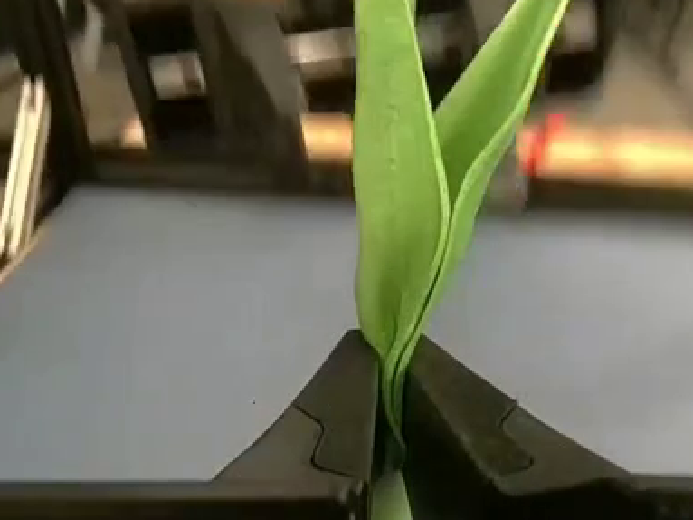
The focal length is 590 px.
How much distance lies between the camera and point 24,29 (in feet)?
1.597

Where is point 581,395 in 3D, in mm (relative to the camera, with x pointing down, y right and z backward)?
(89, 154, -386)

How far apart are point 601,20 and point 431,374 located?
7.66 inches

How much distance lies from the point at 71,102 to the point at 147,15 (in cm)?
37.2

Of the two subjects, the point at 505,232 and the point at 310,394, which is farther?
the point at 505,232

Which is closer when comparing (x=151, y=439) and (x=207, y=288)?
(x=151, y=439)

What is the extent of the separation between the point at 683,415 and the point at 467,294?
0.547 feet

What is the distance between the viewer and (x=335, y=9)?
222 millimetres

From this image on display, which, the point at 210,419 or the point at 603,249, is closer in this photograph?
the point at 210,419

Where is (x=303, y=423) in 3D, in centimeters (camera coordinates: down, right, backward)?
(1.9, -0.5, -7.0)

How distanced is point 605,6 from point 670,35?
441.5 centimetres

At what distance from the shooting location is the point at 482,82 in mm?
109

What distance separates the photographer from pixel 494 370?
1.320 feet

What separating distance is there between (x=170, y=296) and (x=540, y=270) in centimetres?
30.1

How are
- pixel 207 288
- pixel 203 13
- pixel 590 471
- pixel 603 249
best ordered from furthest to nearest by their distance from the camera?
1. pixel 603 249
2. pixel 207 288
3. pixel 203 13
4. pixel 590 471

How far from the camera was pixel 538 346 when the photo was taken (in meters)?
0.422

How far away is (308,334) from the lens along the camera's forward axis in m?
0.424

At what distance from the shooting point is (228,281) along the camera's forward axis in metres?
0.469

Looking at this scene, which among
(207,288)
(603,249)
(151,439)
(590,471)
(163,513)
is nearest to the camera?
(163,513)

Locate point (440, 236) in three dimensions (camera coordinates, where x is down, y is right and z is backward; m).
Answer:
(-0.004, 0.015, -0.096)

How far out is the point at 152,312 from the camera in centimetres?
43.7

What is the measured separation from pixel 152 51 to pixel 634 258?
0.444 m

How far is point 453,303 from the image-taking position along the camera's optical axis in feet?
1.504
